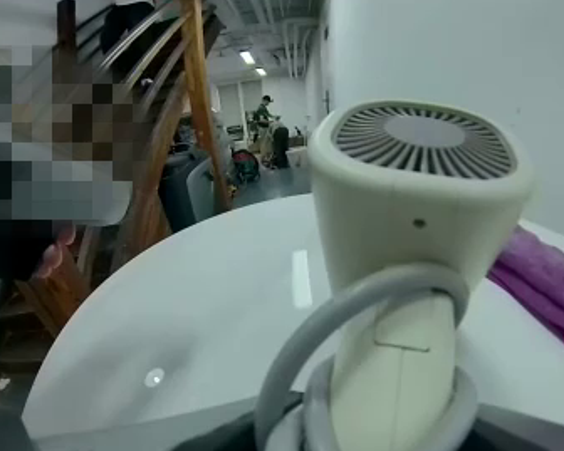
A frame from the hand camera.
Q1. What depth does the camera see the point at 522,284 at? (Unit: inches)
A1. 5.2 in

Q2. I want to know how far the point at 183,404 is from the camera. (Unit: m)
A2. 0.131 m

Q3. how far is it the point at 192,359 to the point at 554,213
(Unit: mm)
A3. 514 mm

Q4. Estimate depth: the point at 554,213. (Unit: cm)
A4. 25.4 cm

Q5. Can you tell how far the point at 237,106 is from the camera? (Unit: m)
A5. 4.298 m

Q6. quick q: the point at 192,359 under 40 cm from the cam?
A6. Yep

